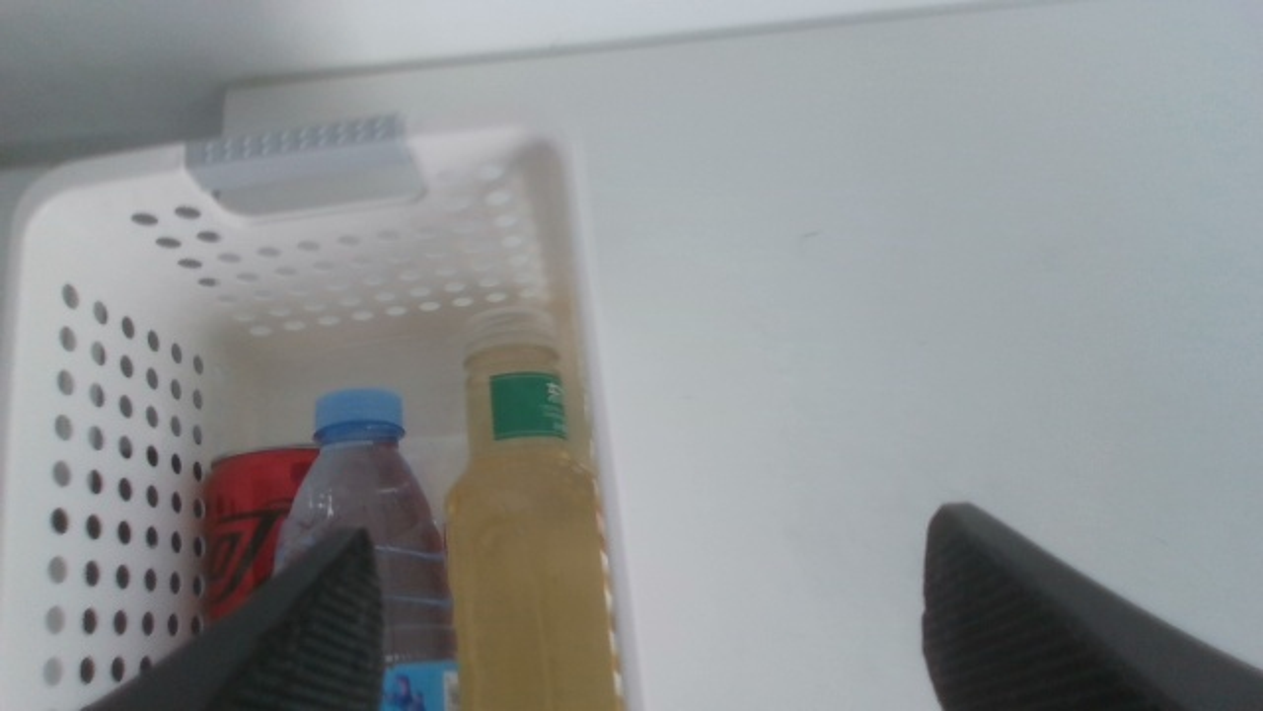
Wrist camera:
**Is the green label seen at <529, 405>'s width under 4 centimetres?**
Yes.

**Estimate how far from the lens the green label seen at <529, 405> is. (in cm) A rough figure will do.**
Estimated at 34 centimetres.

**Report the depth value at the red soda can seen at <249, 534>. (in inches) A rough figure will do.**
13 inches, roughly.

